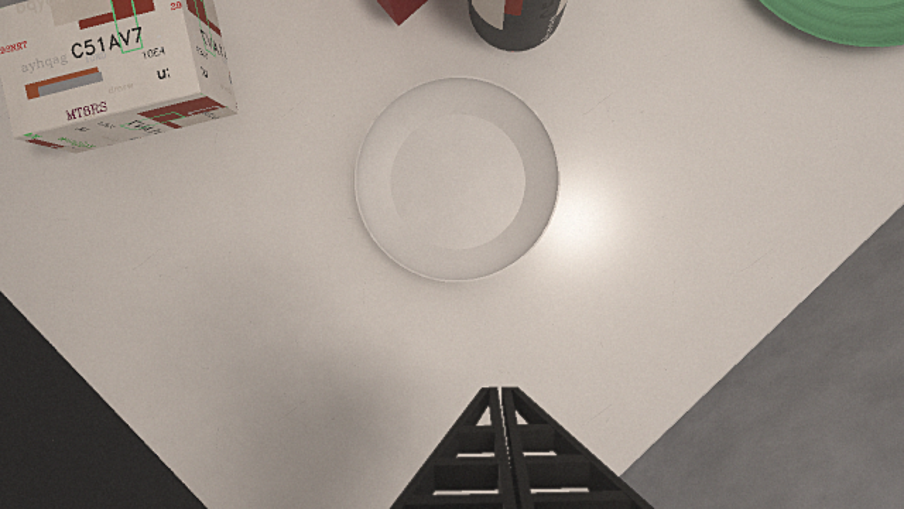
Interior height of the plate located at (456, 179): 1.5 cm
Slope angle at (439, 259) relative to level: 25°
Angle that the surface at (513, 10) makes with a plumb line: 0°
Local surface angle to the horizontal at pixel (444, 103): 24°
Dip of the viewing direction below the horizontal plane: 87°
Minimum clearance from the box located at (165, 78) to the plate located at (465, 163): 9.6 cm
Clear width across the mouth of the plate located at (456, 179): 13.7 cm
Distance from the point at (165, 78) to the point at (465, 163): 19.8 cm
